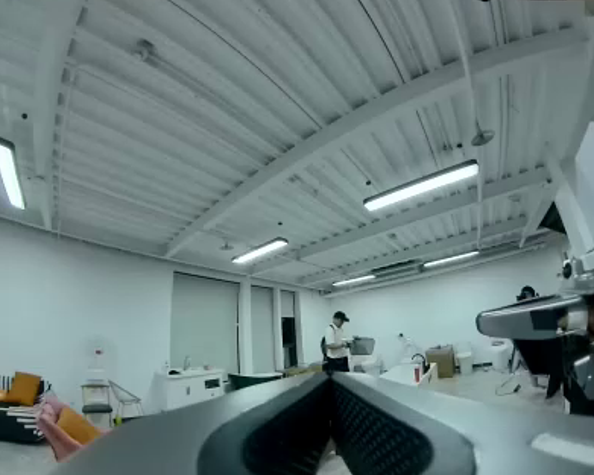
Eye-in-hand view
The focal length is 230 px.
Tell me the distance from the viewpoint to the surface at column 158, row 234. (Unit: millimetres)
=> 3423 mm
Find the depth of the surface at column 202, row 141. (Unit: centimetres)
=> 192.2 cm
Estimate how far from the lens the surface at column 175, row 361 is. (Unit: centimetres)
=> 348.9 cm
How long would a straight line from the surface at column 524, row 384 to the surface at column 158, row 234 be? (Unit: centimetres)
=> 634.5 cm
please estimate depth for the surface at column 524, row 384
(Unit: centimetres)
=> 206.8 cm
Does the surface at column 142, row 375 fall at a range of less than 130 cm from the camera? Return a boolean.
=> false
